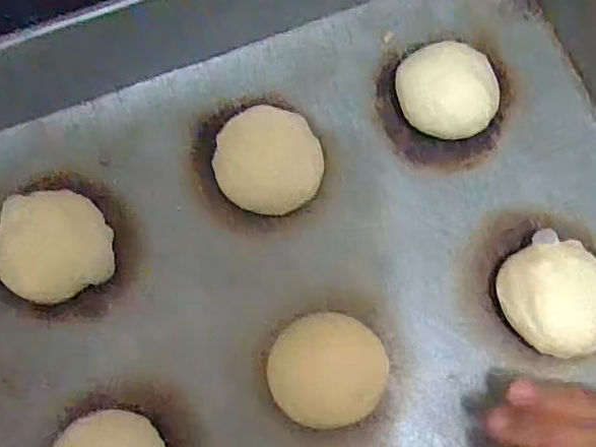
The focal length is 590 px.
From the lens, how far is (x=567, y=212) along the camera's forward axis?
331mm

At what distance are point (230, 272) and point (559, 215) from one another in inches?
7.31

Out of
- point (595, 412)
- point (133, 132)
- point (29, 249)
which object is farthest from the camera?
point (133, 132)

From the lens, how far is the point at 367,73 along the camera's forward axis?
35.1cm

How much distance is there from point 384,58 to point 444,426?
0.687ft

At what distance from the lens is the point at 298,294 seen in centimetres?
32.4

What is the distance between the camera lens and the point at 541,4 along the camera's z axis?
14.23 inches

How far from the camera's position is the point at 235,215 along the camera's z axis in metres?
0.329

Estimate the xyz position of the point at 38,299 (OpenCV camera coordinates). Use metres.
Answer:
(-0.132, 0.038, 0.301)

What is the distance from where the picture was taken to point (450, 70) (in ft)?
1.052

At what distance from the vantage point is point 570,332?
0.959 feet

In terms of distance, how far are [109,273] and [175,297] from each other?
0.121 feet

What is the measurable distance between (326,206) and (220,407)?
12.3 cm

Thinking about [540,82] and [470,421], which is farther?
[540,82]

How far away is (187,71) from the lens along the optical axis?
34.6 cm

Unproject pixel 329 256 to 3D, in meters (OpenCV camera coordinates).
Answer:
(0.018, 0.018, 0.330)

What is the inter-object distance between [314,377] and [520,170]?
0.166 meters

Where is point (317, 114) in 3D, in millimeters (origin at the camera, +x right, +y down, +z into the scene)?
(11, -64, 345)

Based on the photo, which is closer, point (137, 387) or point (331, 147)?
point (137, 387)

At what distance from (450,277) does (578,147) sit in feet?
0.351

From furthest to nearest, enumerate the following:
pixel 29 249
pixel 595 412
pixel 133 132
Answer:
pixel 133 132 → pixel 29 249 → pixel 595 412

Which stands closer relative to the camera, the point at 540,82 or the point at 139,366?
the point at 139,366

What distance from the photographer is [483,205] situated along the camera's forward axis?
0.334 m
